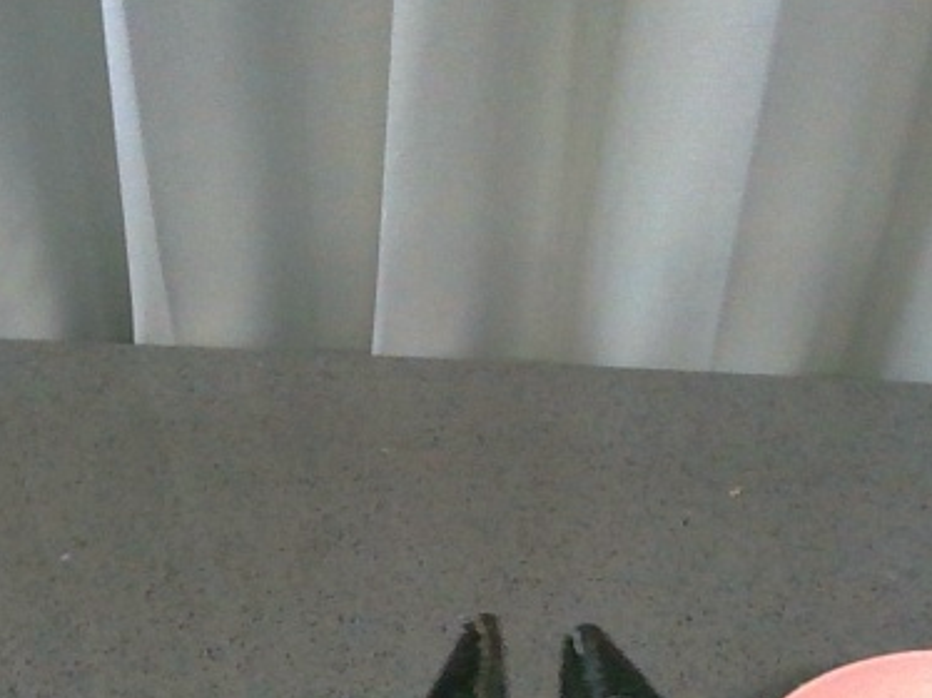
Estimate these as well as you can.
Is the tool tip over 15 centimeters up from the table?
yes
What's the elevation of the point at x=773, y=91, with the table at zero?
18.1 centimeters
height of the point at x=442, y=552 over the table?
0.0 centimeters
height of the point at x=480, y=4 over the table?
22.1 centimeters
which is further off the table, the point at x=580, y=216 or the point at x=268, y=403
the point at x=580, y=216
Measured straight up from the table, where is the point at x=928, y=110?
16.9 centimeters
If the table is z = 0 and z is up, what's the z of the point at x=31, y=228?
8.6 centimeters
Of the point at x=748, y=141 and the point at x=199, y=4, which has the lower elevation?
the point at x=748, y=141
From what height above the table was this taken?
29.9 centimeters
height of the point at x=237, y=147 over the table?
14.2 centimeters
